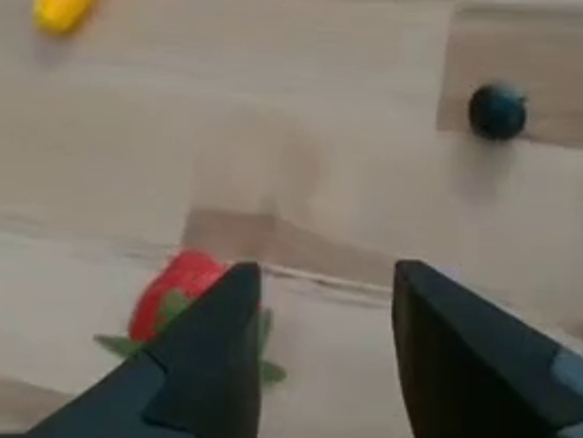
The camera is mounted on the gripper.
**Question:** Measure the width of the small dark ball at x=496, y=103 from the image. (in centimeters)
**Answer:** That'd be about 1.4 cm.

**Question:** What distance separates the small dark ball at x=496, y=103 from the camera, in centimeters?
**Answer:** 17.7 cm, roughly.

